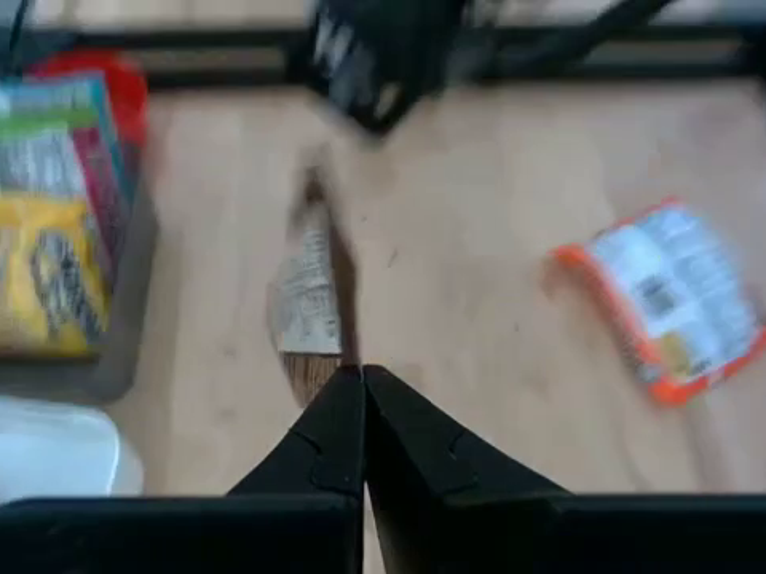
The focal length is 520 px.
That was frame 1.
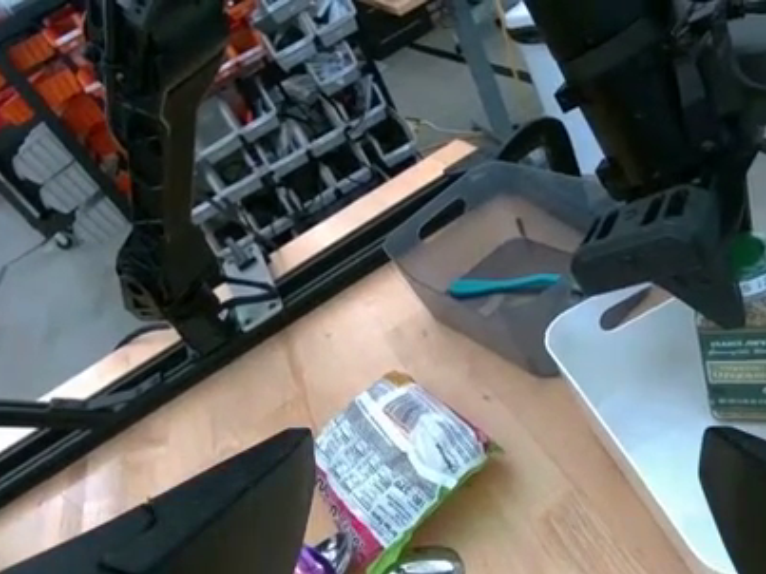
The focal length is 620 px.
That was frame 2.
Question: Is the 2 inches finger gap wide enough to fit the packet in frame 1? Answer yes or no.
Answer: no

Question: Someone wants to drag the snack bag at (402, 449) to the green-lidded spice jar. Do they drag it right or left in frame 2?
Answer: right

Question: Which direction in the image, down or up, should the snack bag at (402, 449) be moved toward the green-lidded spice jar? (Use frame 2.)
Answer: up

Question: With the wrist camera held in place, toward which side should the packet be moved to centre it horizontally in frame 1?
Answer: left

